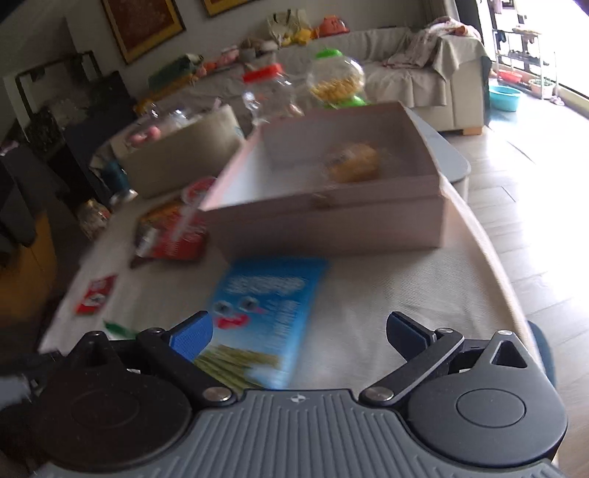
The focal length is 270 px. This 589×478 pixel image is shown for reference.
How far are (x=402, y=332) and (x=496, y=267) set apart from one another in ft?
0.410

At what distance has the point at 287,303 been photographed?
193 mm

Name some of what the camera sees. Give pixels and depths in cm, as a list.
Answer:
- blue bag (265, 312): 19.3 cm

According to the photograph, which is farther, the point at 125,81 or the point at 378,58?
the point at 125,81

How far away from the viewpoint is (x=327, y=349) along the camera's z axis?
0.575ft

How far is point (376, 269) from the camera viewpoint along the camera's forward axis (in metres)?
0.213

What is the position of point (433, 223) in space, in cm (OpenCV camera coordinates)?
(10.5, -2.0, 19.8)

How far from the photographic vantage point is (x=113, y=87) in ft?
5.835

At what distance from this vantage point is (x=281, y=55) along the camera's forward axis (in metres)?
1.666

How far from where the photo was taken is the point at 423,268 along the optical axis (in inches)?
7.84

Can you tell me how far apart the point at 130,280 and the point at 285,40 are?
207.2 cm

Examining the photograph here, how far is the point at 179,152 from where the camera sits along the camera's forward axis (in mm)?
409

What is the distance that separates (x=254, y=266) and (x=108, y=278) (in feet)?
0.832

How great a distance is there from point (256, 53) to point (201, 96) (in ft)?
1.845

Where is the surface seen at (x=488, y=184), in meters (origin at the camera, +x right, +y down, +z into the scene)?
(0.880, -0.303, 1.035)

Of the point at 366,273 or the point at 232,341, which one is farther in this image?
the point at 366,273

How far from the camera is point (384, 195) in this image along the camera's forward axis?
19.0cm

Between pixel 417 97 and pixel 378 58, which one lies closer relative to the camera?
pixel 417 97
